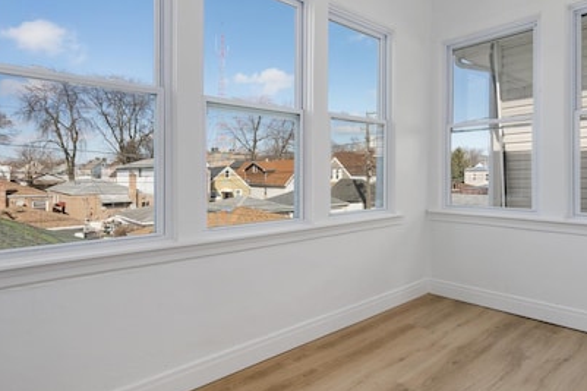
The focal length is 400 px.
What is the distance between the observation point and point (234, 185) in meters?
2.49

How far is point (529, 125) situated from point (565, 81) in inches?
16.9

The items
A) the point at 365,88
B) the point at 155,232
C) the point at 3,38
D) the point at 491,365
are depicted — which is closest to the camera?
the point at 3,38

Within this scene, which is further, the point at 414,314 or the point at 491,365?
the point at 414,314

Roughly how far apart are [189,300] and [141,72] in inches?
49.2

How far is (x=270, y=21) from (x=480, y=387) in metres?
2.56

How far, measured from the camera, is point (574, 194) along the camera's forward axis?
3.08 m

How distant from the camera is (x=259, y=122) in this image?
2.59m

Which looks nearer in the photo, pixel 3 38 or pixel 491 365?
pixel 3 38

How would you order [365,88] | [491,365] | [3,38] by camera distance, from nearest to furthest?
[3,38], [491,365], [365,88]

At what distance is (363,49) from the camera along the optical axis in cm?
329

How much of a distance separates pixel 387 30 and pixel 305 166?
1.52m

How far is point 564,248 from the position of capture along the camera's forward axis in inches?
123

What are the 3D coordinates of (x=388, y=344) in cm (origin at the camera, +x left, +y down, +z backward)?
(-66, 102, -282)

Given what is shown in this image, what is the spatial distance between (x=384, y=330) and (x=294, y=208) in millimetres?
1167

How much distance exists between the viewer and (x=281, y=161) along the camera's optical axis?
8.99ft

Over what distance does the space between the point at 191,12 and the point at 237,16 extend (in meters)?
0.43

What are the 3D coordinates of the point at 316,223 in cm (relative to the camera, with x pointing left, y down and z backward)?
(-17, 19, -285)

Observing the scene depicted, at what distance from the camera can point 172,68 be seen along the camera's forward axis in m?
2.07

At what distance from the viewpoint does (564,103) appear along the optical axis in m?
3.02

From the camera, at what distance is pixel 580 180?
10.1 ft

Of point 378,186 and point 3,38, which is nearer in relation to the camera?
point 3,38

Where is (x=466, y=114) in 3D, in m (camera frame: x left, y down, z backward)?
(-1.62, -0.77, -3.69)
